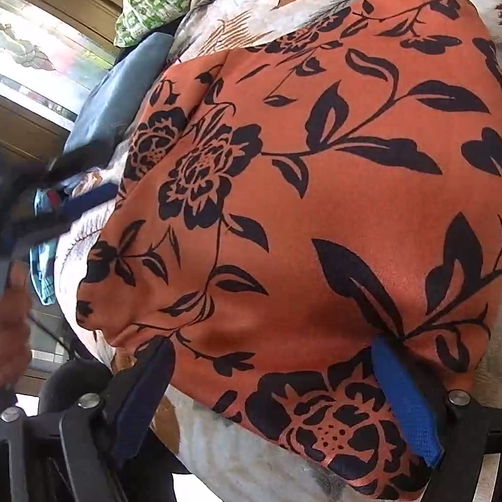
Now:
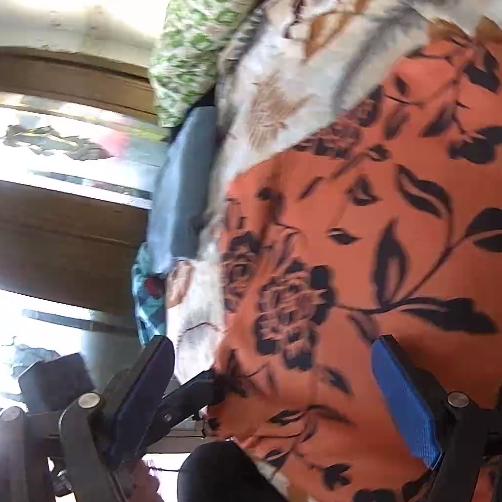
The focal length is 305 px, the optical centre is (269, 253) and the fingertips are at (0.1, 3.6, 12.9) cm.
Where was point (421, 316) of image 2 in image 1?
[358, 154]
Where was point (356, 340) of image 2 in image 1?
[279, 180]
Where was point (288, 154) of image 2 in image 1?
[239, 52]
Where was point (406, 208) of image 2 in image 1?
[352, 74]
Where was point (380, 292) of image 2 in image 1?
[312, 137]
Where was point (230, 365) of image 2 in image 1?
[122, 242]
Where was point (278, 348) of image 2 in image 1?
[181, 208]
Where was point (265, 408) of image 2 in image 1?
[155, 289]
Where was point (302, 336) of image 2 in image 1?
[213, 188]
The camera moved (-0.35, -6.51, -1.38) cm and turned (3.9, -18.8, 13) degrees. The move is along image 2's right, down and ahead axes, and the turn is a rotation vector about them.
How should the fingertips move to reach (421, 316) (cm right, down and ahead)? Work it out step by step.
Same point in image 1: (358, 154)
Lens distortion: too large to triangulate
Depth by eye ~ 10.8 cm
Right of the camera ~ 6.0 cm
Down from the camera ~ 2.5 cm
From the fingertips = (right, down, depth) - fingertips = (6.0, 2.5, 10.8) - (0.1, 3.6, 12.9) = (5.9, -1.1, -2.1) cm
Would the fingertips close on that exact spot? no
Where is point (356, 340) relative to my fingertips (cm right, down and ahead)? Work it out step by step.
Same point in image 1: (279, 180)
Lens distortion: small
Corrected for the turn = (279, 180) rotated by (-3.9, 18.8, -13) degrees = (367, 186)
Disparity in y = 186 - 340 = -154 px
Pixels from centre = 186 - 253 = -67 px
Depth = (focal length * move down - pixels from centre * move ahead) / disparity = (305 * (-6.51) - (-67) * (-1.38)) / (-154) = (-1985.55 - 92.46) / (-154) = -2078.01 / (-154) = 13.5 cm
Right of the camera ~ 4.1 cm
Down from the camera ~ 4.1 cm
From the fingertips = (right, down, depth) - fingertips = (4.1, 4.1, 13.5) - (0.1, 3.6, 12.9) = (4.0, 0.5, 0.6) cm
Would the fingertips close on that exact spot? maybe
